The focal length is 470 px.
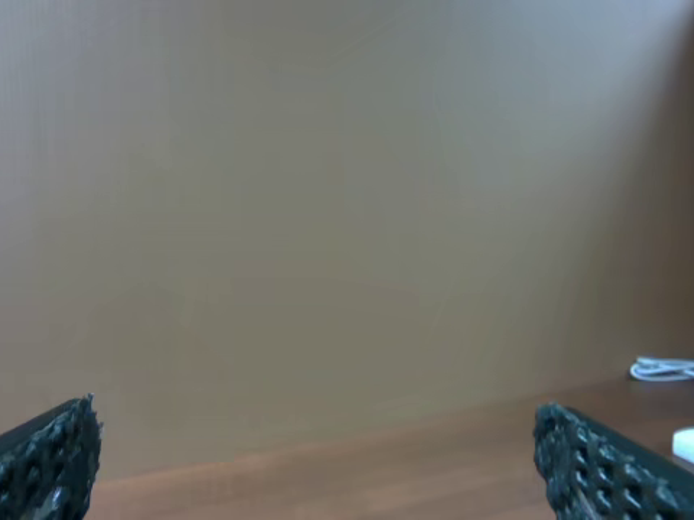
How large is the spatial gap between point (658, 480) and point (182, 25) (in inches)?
25.61

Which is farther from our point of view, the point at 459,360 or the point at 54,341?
the point at 459,360

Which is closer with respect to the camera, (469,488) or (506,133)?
(469,488)

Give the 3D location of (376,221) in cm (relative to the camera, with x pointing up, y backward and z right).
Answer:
(5.6, -68.4, 4.2)

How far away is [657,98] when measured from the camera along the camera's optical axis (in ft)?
2.788

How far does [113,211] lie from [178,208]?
7.7cm

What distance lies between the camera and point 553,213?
791mm

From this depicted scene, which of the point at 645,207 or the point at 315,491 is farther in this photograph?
the point at 645,207

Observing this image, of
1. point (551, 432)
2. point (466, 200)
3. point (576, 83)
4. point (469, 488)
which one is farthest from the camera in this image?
point (576, 83)

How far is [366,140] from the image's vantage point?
67.0 centimetres

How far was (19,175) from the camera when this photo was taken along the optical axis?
52.6cm

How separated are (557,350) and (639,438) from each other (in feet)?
0.627

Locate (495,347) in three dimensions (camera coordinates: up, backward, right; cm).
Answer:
(-14.2, -77.1, 24.0)

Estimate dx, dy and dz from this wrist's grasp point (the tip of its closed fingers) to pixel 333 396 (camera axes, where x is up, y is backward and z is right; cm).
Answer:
(-16.5, -58.6, -1.5)

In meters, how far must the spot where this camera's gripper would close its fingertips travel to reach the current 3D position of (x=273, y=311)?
0.557

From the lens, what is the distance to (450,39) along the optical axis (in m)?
0.703

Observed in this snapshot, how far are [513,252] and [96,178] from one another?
619mm

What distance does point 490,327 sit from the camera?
76.5cm

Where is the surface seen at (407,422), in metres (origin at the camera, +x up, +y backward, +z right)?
(-0.250, -0.724, 0.092)

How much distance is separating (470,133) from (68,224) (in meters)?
0.574

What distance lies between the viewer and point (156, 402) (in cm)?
59.9

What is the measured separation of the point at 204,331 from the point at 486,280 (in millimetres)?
438

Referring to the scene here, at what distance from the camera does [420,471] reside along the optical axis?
1.931ft

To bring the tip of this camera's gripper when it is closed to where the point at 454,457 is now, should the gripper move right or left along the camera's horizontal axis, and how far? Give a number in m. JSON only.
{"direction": "right", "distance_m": 0.146}

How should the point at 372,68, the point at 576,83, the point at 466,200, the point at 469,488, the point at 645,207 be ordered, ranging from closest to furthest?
the point at 469,488 → the point at 372,68 → the point at 466,200 → the point at 576,83 → the point at 645,207

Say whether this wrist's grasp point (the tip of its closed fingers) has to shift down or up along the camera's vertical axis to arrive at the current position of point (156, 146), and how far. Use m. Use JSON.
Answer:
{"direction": "up", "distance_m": 0.176}

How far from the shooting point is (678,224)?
890 mm
